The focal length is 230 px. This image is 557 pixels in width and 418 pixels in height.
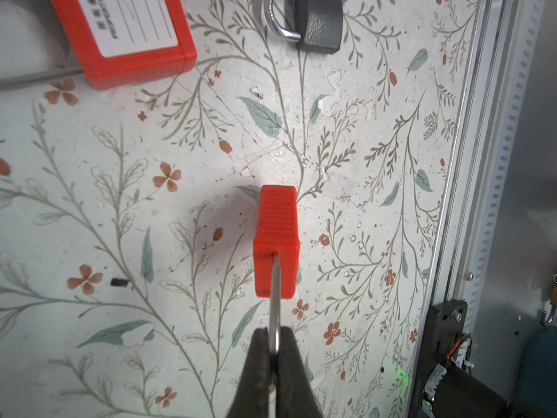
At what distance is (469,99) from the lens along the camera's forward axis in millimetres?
248

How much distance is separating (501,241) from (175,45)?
17.40 inches

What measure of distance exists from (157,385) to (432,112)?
297 millimetres

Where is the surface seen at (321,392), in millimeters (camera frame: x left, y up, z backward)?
(-38, -156, -214)

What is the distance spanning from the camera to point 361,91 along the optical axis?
0.582 ft

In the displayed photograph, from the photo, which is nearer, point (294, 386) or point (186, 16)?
point (294, 386)

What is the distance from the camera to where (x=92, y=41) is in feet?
0.287

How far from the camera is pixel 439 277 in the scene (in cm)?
27.7

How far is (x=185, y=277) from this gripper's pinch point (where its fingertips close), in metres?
0.070

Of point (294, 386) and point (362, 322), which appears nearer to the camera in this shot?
point (294, 386)

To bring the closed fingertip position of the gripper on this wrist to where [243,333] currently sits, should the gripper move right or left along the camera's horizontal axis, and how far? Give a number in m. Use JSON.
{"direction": "left", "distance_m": 0.022}

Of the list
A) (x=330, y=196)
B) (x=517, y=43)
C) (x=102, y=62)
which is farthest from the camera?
(x=517, y=43)

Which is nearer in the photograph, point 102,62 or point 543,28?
point 102,62

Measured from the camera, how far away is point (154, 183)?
0.123m

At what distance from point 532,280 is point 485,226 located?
0.808ft

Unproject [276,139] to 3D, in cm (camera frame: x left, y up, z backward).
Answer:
(0.2, 4.2, -15.2)

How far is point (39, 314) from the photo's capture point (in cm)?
10.9

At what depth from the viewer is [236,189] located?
145mm

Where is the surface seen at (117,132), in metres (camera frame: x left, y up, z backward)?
(0.079, 0.035, -0.112)

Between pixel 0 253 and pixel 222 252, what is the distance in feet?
0.328

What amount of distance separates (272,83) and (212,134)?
4.9 centimetres

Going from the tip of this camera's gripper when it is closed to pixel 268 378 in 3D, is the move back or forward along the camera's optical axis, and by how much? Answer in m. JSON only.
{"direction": "back", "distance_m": 0.026}

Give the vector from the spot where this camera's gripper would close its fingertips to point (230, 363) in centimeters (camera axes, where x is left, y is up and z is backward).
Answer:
(3.0, -5.2, -7.0)

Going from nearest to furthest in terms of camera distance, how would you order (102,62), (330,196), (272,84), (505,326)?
1. (102,62)
2. (272,84)
3. (330,196)
4. (505,326)

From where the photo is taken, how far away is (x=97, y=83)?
0.313 feet

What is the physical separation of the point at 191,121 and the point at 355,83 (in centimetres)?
12.2

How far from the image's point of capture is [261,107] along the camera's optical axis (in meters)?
0.143
